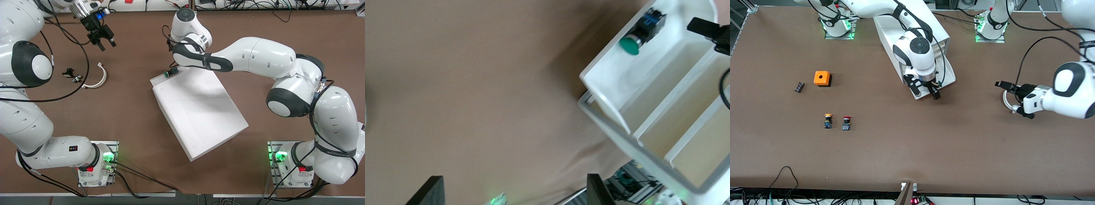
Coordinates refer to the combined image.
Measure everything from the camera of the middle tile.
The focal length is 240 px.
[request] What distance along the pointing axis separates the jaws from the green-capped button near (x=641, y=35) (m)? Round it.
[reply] roughly 0.23 m
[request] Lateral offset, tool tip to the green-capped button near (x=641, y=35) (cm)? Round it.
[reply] 18 cm right
